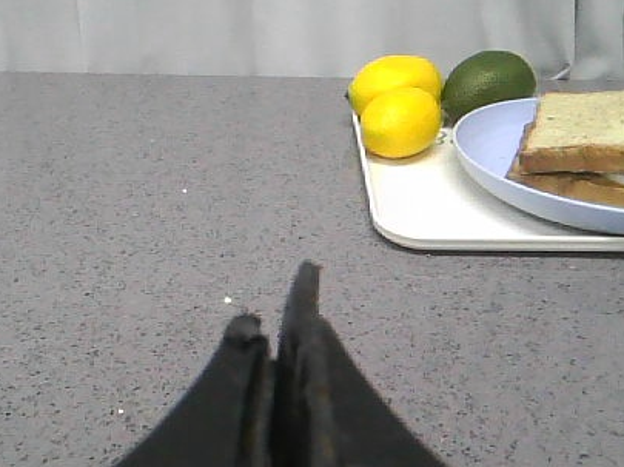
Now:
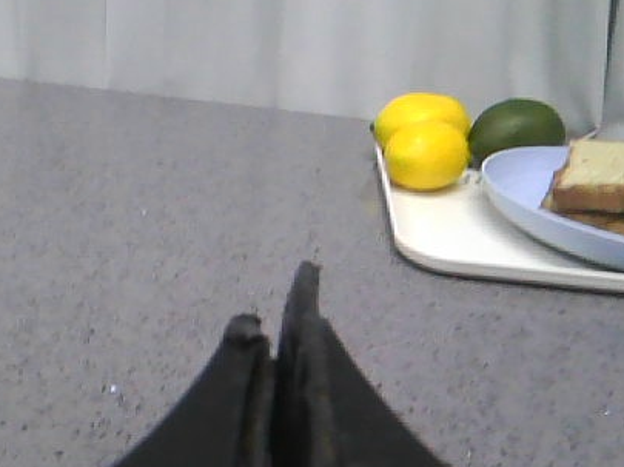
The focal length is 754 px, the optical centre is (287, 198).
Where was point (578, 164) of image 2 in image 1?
[544, 123]
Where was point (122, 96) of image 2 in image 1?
[102, 78]
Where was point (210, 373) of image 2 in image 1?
on the gripper
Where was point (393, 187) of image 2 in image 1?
[370, 158]
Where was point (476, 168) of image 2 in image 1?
[450, 127]
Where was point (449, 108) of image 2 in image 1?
[420, 71]
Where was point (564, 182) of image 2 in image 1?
[530, 146]
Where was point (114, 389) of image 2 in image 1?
[121, 411]
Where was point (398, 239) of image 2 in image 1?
[375, 219]
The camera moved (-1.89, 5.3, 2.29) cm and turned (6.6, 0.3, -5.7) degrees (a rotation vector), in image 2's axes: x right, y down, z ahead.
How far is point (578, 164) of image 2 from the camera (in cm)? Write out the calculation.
Same point in image 1: (544, 123)
Lens distortion: small
Corrected for the turn = (544, 123) rotated by (-6.6, -0.3, 5.7) degrees = (541, 236)
Disparity in y = 236 - 164 = 72 px
Pixels from centre = 236 - 198 = 38 px
Depth = (focal length × move down - pixels from centre × move ahead) / disparity = (754 × 5.3 - 38 × 2.29) / 72 = (3996.2 - 87.02) / 72 = 3909.18 / 72 = 54.3 cm
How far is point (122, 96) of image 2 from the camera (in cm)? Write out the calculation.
Same point in image 1: (102, 78)
Lens distortion: small
Corrected for the turn = (102, 78) rotated by (-6.6, -0.3, 5.7) degrees = (109, 148)
Disparity in y = 148 - 96 = 52 px
Pixels from centre = 148 - 198 = -50 px
Depth = (focal length × move down - pixels from centre × move ahead) / disparity = (754 × 5.3 - (-50) × 2.29) / 52 = (3996.2 - (-114.5)) / 52 = 4110.7 / 52 = 79.1 cm
